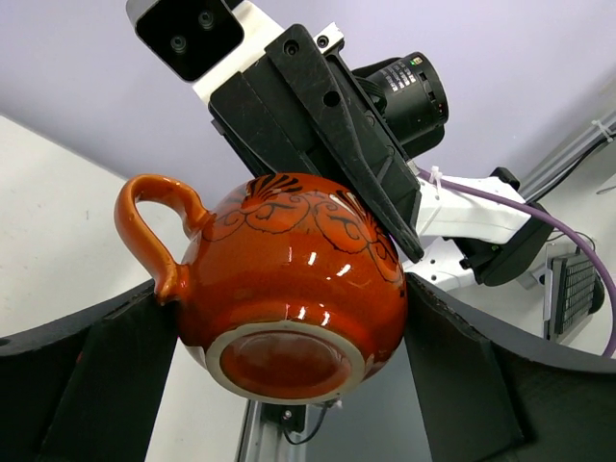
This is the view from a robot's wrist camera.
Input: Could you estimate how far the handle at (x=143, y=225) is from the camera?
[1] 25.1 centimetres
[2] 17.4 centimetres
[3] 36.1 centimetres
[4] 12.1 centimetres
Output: [4]
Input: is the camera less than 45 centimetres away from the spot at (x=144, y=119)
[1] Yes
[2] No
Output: [2]
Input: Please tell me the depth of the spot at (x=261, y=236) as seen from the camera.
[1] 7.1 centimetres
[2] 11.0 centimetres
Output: [2]
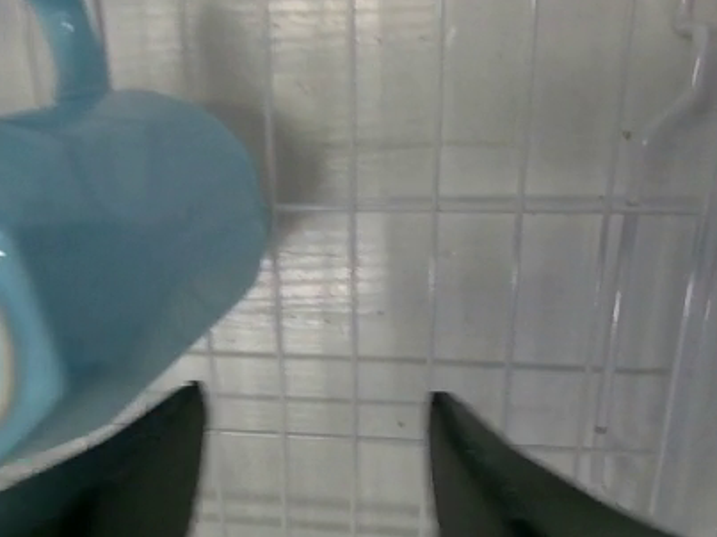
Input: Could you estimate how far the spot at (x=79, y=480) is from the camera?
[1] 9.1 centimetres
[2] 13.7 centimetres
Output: [1]
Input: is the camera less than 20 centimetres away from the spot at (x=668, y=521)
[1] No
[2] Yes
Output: [1]
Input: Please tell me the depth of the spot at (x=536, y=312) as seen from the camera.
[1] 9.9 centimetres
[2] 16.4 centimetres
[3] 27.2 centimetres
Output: [3]
